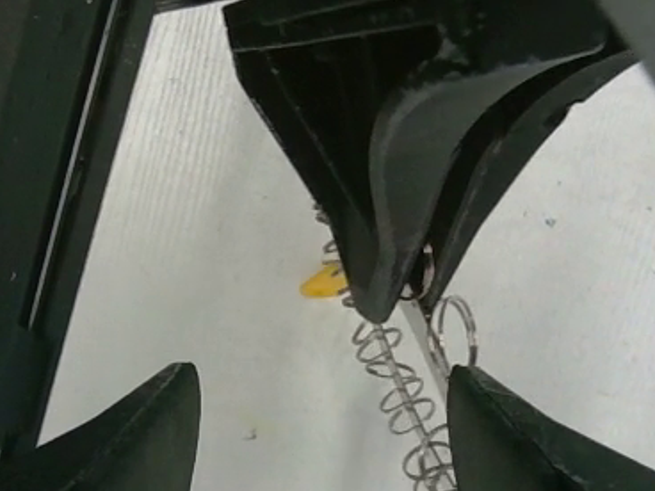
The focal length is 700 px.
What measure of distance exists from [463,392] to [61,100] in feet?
0.959

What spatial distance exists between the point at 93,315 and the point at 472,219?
0.257 metres

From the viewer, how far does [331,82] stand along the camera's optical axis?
0.508 feet

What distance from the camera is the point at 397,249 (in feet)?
0.507

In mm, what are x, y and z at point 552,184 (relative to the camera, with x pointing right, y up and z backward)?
(115, 31, -360)

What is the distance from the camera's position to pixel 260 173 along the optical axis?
1.171 feet

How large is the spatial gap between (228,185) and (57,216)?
8.8 cm

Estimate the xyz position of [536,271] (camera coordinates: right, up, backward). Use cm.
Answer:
(10.8, -1.4, -36.2)

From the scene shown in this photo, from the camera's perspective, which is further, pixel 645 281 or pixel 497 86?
pixel 645 281

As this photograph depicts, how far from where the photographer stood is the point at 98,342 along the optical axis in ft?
1.179

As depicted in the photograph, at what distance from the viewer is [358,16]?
105 millimetres

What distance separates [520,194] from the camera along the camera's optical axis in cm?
36.0

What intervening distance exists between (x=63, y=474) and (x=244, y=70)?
105 mm

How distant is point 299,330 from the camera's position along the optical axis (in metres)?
0.361

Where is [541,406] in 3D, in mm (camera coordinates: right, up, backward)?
(114, -85, -365)

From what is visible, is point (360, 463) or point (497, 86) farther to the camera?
point (360, 463)

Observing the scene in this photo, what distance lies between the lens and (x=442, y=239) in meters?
0.161

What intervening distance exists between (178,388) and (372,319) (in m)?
0.069

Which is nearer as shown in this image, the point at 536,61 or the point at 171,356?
the point at 536,61

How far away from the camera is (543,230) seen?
0.361 meters

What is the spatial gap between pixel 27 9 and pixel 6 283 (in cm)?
13.6
